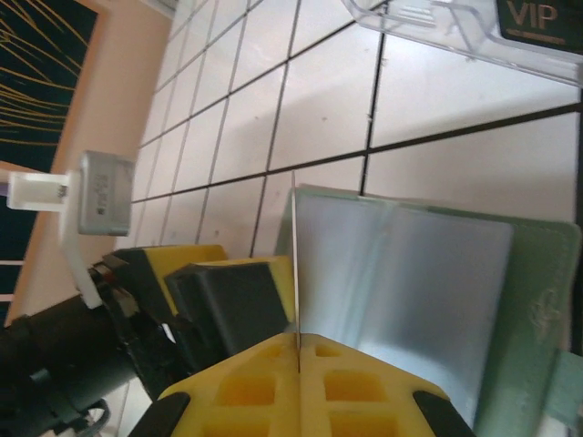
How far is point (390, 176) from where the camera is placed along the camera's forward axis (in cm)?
18.9

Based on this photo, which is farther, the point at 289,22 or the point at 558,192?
the point at 289,22

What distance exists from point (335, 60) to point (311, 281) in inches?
6.02

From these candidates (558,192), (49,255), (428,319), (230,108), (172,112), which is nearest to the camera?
(558,192)

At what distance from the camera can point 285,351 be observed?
8.0 centimetres

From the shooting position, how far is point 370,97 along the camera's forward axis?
0.703 feet

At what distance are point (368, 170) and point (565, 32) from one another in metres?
0.100

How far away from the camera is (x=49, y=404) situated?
0.166m

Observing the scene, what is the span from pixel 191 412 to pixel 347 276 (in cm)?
14.4

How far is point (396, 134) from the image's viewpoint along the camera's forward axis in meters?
0.193

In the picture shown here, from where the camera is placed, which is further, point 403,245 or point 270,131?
point 270,131

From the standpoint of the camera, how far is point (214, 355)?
0.544ft

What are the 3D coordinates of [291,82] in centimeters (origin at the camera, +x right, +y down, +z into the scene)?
(0.1, -11.2, 28.6)

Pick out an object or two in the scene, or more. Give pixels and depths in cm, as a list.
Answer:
- card holder (537, 301): 12.5 cm

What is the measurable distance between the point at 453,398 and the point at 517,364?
0.093 ft

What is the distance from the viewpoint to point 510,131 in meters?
0.147

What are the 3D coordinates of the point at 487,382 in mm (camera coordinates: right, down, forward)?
(72, 59, 131)

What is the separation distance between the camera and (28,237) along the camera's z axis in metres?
0.575
